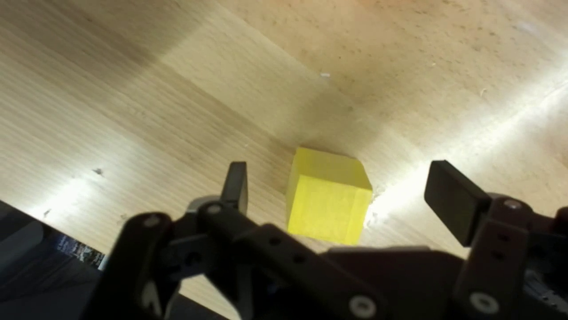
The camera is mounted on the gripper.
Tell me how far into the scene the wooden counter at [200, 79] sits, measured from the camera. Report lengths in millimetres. 183
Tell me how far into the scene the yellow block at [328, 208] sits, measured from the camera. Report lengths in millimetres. 157
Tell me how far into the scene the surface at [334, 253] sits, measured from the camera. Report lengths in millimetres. 89
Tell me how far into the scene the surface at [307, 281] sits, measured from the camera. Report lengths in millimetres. 73
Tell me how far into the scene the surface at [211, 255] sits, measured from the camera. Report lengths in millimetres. 116
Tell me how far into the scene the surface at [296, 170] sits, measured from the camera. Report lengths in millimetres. 164
